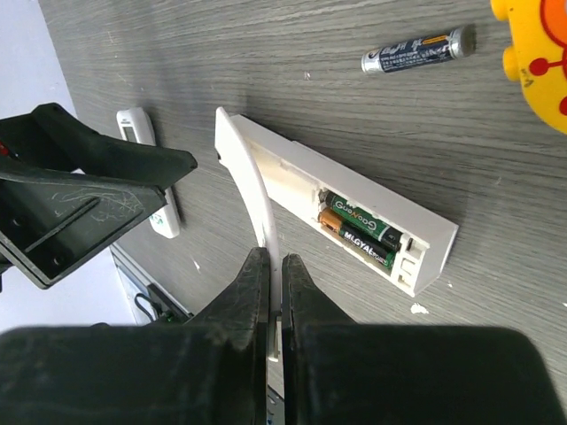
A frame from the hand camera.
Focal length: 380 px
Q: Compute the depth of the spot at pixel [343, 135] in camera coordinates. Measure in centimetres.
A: Close to 19.1cm.
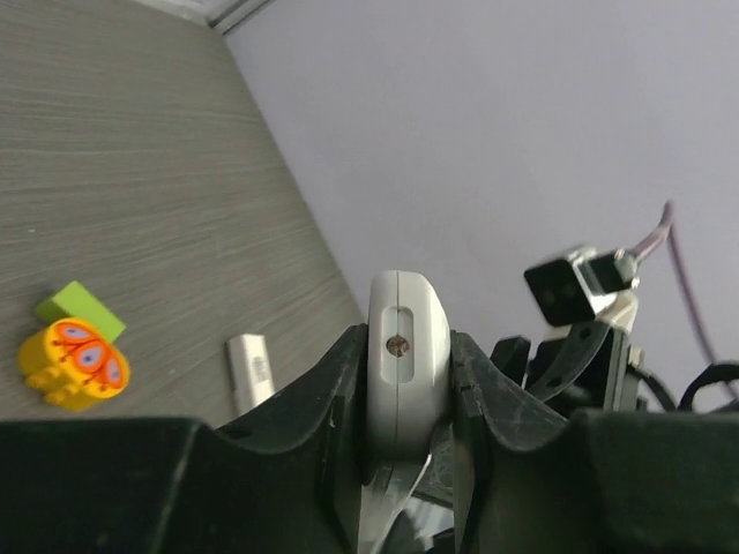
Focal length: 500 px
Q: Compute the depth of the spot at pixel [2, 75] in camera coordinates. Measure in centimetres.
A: Close to 43.3cm.
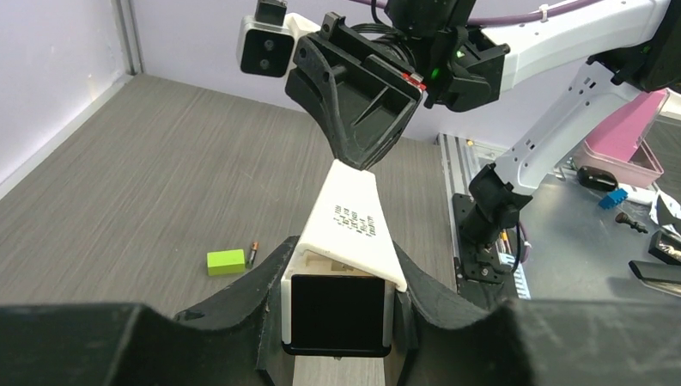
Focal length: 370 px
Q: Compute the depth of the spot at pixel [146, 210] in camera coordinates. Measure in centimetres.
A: Close to 58.4cm.
